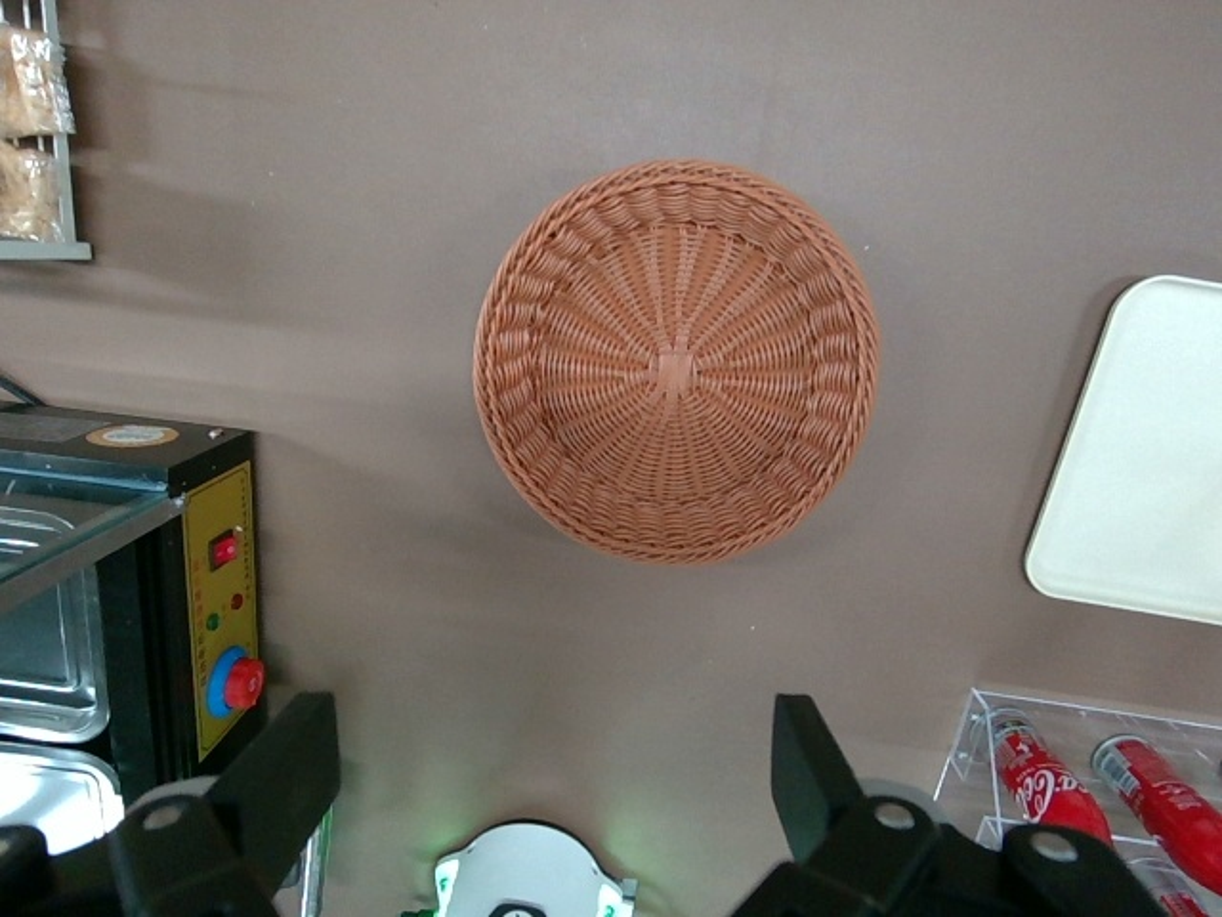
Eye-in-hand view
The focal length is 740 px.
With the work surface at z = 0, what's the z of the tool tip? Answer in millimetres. 447 millimeters
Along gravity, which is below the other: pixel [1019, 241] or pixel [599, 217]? pixel [1019, 241]
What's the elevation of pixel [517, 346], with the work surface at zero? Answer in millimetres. 27 millimeters
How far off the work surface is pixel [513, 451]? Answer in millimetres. 50 millimeters
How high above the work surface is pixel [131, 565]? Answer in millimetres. 137 millimeters
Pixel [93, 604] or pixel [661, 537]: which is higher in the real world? pixel [93, 604]
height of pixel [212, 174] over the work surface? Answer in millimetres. 0 millimeters
